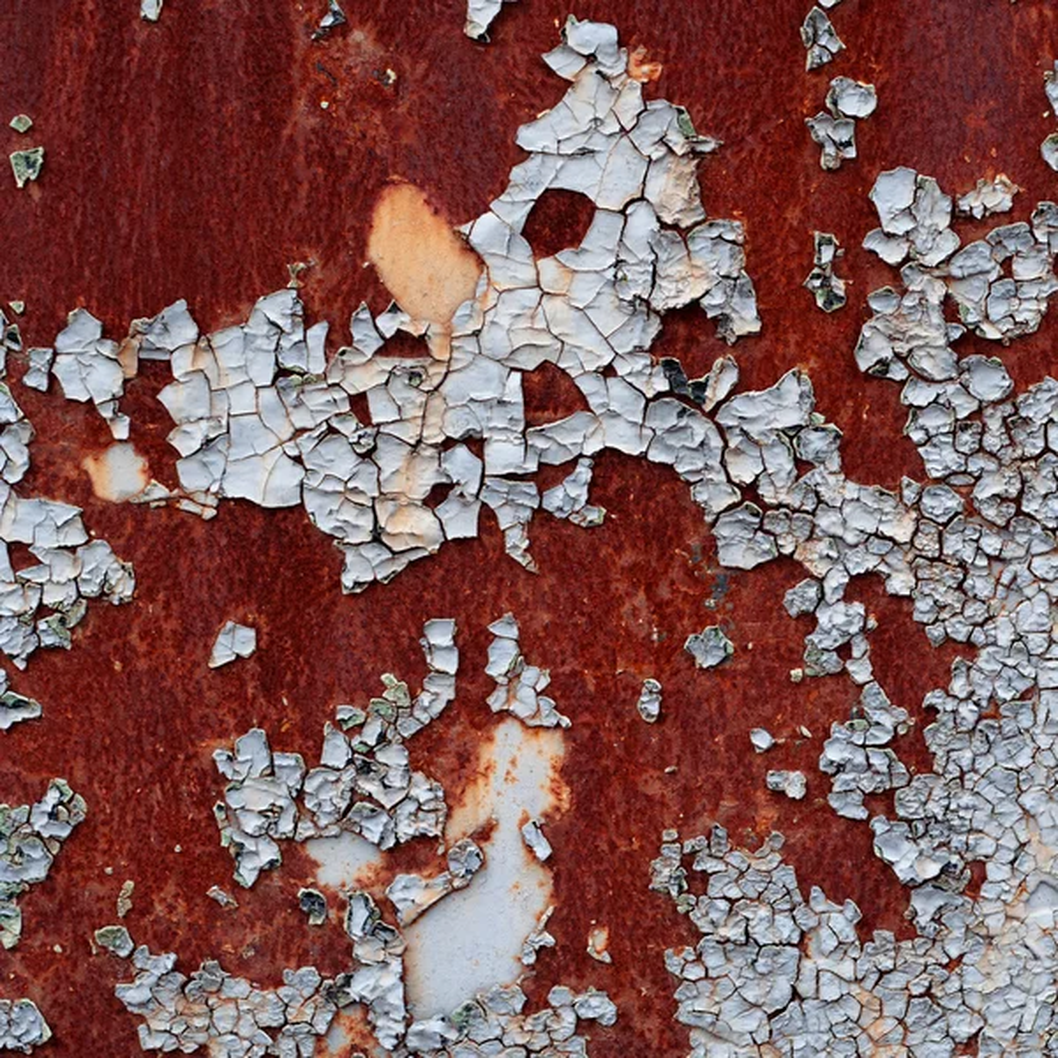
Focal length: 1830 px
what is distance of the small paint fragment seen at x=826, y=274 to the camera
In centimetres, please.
55.1 cm

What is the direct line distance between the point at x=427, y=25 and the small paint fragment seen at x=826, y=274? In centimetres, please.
14.0 cm

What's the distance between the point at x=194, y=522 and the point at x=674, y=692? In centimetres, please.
15.6 cm

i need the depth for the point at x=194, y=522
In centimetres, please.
55.8 cm

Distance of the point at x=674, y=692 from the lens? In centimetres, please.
56.5 cm

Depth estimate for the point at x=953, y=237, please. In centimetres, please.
54.8 cm

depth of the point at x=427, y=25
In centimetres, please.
54.3 cm

